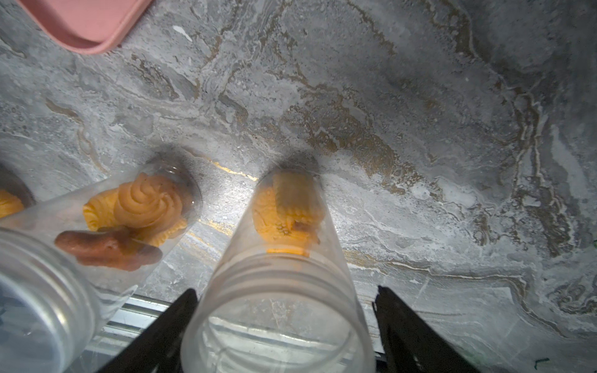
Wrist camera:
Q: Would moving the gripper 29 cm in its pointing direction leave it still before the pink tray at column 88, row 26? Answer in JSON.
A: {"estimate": false}
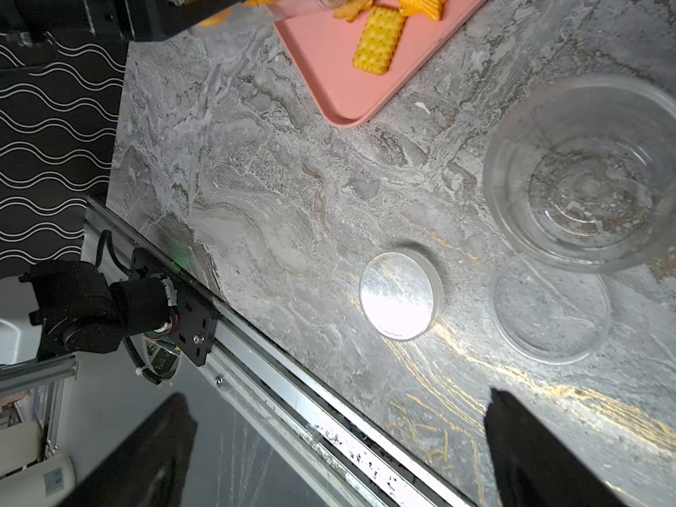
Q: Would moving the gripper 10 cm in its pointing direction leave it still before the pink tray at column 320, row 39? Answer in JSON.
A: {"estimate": true}
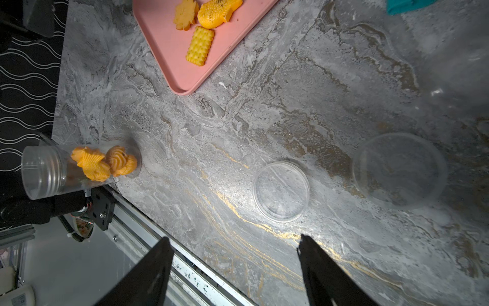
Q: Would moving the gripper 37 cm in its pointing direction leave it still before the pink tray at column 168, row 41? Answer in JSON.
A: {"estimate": false}
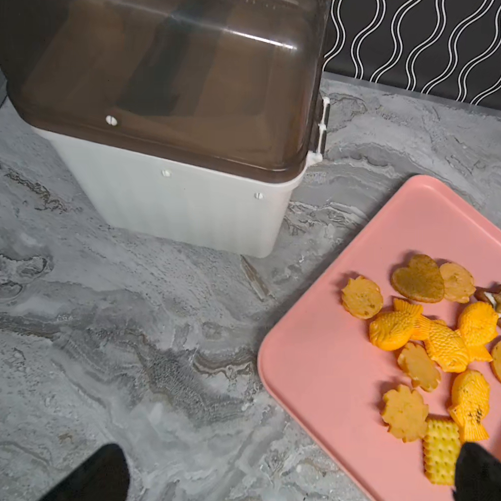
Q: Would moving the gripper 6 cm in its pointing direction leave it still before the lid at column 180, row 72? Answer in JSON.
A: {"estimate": true}
